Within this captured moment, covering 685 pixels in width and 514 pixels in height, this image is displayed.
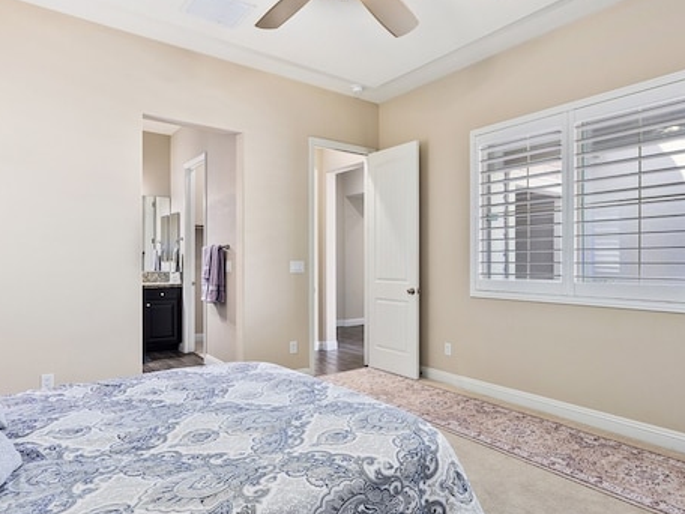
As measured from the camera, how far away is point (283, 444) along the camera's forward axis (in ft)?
4.40

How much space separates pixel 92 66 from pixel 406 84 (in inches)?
110

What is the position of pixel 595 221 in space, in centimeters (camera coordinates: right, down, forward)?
(180, -25, 318)

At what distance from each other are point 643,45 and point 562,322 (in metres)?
1.96

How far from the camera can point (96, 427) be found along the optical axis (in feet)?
4.91

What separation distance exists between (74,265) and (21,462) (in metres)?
2.36

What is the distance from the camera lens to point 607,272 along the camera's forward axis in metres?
3.11

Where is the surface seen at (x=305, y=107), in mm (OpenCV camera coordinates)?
(-364, -1496, 4556)

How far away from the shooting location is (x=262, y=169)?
14.0 feet

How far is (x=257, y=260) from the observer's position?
4249 millimetres

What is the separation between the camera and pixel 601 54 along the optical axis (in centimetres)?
320

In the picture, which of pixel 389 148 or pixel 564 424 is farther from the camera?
pixel 389 148

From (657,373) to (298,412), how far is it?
2521 mm

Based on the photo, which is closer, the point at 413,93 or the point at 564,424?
the point at 564,424

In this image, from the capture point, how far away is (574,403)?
10.8 ft

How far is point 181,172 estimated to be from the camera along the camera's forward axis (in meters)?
6.17

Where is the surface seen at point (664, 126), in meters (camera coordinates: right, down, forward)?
(2.04, -0.82, 2.84)

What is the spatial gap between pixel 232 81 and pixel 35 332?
2.55m

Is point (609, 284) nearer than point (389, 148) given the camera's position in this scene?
Yes

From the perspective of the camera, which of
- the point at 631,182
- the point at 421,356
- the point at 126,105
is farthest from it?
the point at 421,356

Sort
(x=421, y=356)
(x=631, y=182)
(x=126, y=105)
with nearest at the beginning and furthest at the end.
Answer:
(x=631, y=182), (x=126, y=105), (x=421, y=356)

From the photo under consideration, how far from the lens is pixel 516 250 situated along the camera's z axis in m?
3.71

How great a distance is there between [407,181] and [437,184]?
1.00 feet
